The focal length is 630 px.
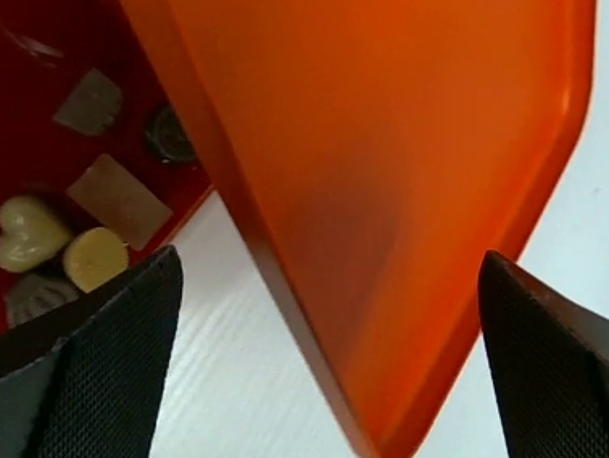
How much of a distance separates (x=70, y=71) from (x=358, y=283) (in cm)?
15.5

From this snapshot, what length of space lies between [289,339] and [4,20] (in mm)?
181

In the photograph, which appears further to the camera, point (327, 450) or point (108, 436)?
point (327, 450)

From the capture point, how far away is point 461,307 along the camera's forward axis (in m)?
0.22

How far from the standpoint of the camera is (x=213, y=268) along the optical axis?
284 millimetres

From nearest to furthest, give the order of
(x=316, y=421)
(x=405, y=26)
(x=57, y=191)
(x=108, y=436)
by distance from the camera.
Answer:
(x=108, y=436), (x=405, y=26), (x=57, y=191), (x=316, y=421)

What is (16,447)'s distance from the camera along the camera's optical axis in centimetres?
7.8

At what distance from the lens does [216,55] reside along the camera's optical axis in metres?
0.10

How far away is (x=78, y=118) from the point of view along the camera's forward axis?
0.765ft

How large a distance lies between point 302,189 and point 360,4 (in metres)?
0.04

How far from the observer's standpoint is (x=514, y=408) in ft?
0.39

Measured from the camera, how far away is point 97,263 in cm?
24.5

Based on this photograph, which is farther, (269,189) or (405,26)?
(405,26)

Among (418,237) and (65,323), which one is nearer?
(65,323)

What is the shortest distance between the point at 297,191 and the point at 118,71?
6.09 inches

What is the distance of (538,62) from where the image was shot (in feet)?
0.77

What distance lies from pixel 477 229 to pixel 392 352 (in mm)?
61

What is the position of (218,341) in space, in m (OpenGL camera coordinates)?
(-0.038, -0.050, -0.289)

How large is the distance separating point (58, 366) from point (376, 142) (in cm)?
9.0

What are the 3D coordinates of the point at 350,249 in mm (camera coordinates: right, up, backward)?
(11, -5, -155)

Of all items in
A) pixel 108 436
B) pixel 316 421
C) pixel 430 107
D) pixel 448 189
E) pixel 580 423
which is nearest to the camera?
pixel 580 423

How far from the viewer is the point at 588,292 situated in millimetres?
392

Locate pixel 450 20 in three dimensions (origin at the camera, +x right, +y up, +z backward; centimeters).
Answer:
(4.0, 5.7, -16.7)
